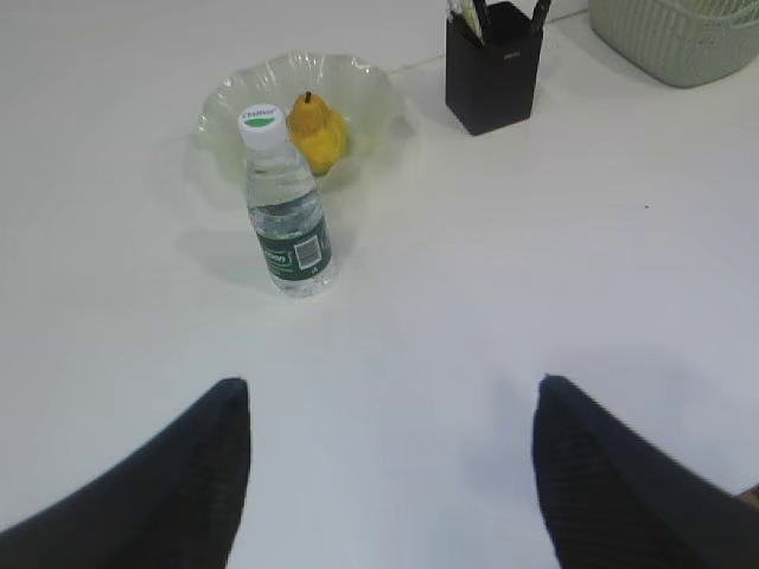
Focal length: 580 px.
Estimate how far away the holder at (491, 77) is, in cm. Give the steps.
Actual span ≈ 9.6 cm
Edge pixels: (446, 68), (536, 68)
Apparent span = 536 − 446 = 90 px
Distance = focal length × actual span ÷ apparent span = 580 × 9.6 ÷ 90 = 61.9 cm
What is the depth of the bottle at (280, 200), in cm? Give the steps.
Actual span ≈ 5.5 cm
Edge pixels: (247, 209), (316, 192)
Apparent span = √((316 − 247)² + (209 − 192)²) = 71 px
Distance = focal length × actual span ÷ apparent span = 580 × 5.5 ÷ 71 = 44.9 cm
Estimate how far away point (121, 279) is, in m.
0.56
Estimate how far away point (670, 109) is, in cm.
64.9
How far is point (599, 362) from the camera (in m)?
0.46
